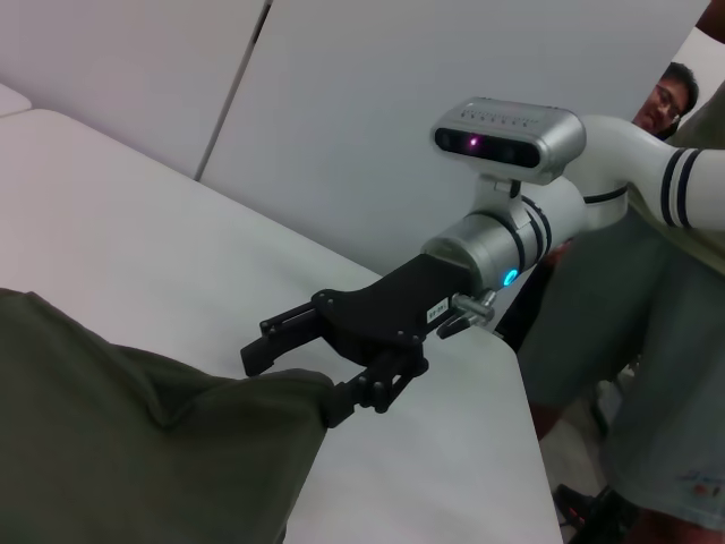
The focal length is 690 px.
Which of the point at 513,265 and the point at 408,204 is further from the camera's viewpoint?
the point at 408,204

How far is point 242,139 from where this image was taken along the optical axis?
2.491 ft

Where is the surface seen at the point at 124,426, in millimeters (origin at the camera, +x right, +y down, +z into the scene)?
(-130, 85, 393)

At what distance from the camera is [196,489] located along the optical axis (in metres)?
0.38

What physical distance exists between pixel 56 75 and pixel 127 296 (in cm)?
36.5

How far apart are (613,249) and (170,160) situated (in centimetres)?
64.5

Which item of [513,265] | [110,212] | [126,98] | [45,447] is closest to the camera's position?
[45,447]

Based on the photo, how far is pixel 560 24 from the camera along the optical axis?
27.18 inches

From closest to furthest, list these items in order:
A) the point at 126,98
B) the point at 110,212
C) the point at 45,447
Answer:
the point at 45,447 < the point at 110,212 < the point at 126,98

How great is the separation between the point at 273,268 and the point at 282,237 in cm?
8.4

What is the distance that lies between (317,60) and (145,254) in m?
0.29

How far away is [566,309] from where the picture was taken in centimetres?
109.2

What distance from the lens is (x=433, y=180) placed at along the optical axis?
76.1cm

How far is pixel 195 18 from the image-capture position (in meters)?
0.72

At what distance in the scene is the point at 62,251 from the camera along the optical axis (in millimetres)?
526

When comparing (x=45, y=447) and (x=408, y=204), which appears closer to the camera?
(x=45, y=447)

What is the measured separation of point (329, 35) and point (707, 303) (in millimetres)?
586

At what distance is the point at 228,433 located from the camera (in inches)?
15.73

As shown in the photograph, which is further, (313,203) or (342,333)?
(313,203)

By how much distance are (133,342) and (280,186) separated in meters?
0.35

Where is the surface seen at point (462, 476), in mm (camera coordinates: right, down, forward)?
(81, 149, 517)

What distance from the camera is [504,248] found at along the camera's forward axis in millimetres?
439

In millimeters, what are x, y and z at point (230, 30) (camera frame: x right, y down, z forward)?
(-128, -254, 717)
